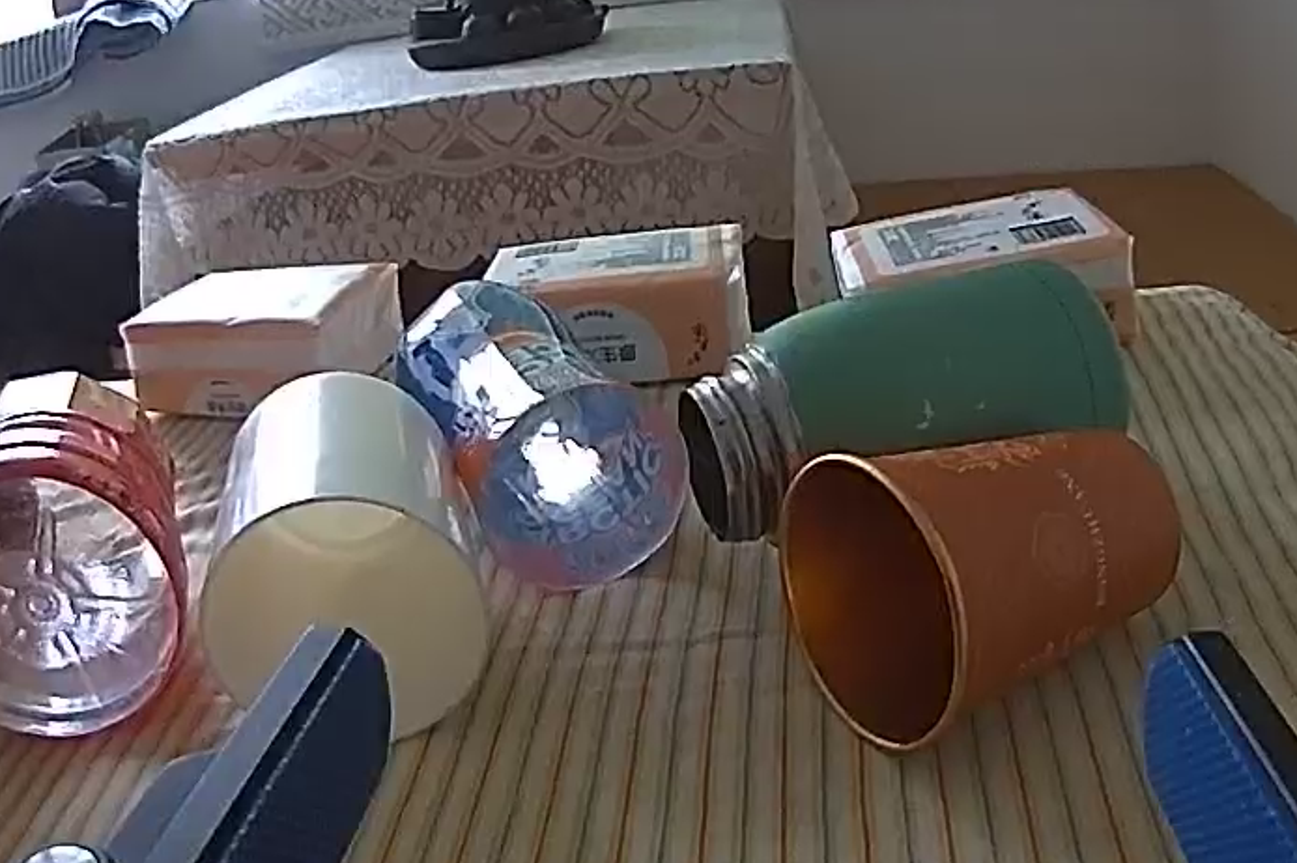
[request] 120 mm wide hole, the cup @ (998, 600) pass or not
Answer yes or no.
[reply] yes
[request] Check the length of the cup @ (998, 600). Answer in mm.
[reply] 100
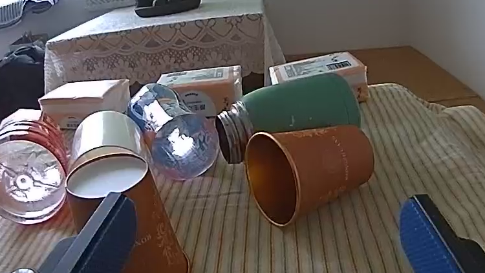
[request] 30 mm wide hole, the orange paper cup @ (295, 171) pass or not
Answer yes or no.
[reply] no
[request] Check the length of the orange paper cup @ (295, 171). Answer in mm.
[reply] 100
